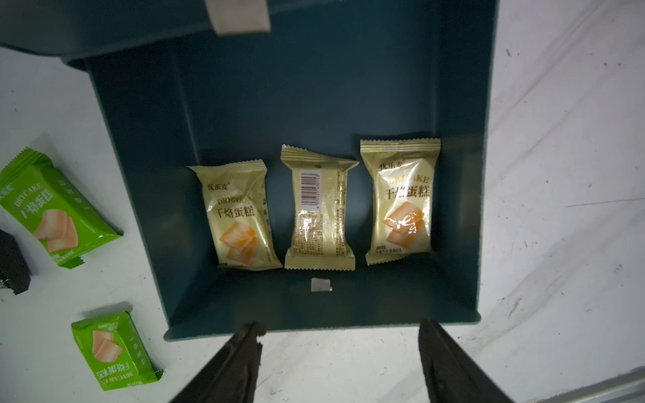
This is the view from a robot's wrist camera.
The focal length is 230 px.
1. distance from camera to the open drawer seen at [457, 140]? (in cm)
approximately 13.4 cm
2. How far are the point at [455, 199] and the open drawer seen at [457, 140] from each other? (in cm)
approximately 3.4 cm
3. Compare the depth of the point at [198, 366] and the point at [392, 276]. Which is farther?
the point at [198, 366]
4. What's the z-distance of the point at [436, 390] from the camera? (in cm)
approximately 8.0 cm
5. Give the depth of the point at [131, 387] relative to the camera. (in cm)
approximately 22.9 cm
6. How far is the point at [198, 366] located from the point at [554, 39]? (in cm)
approximately 37.4 cm
